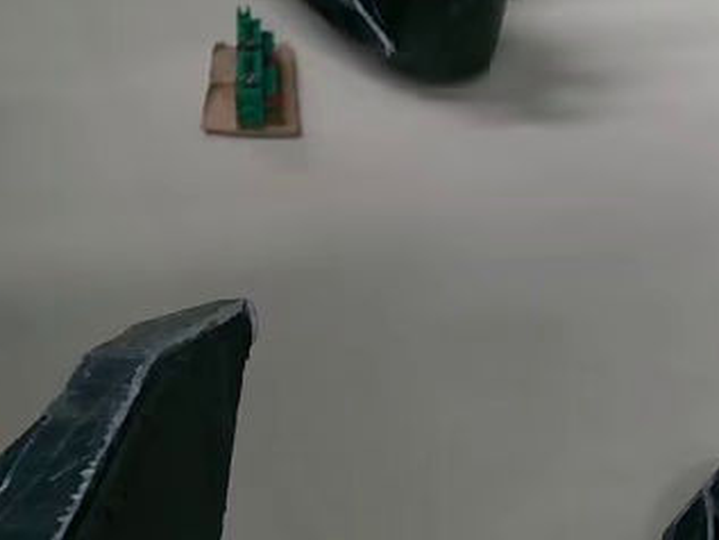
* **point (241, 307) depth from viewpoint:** 10.9cm.
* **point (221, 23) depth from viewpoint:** 32.7cm.
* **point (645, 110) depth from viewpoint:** 31.0cm.
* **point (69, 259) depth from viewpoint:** 24.3cm.
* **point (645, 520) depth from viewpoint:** 19.6cm.
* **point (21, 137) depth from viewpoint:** 27.6cm.
